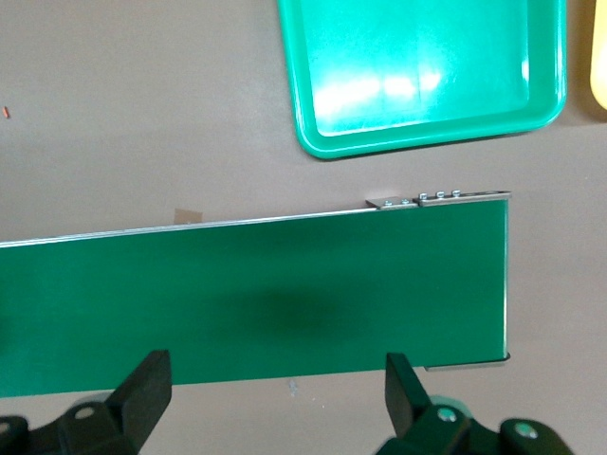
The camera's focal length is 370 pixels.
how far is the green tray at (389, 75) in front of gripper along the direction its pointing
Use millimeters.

216 mm

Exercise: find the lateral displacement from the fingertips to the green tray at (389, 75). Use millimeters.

right 94 mm

